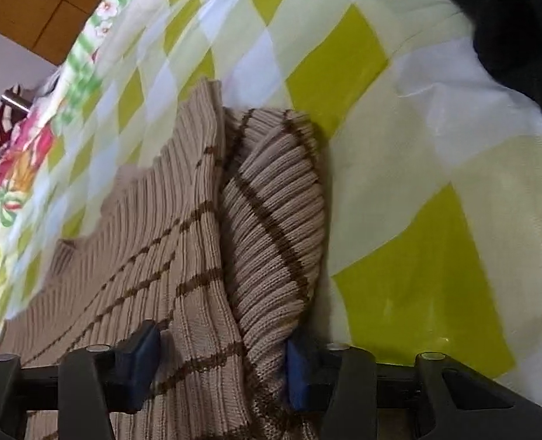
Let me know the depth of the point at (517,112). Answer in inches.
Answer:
~4.2 in
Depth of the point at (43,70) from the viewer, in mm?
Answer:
~2225 mm
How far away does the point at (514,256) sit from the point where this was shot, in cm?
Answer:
~9.3 cm
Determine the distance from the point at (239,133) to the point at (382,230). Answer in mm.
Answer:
~78 mm
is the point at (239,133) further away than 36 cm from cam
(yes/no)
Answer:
No
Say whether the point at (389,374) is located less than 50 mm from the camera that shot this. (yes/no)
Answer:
No
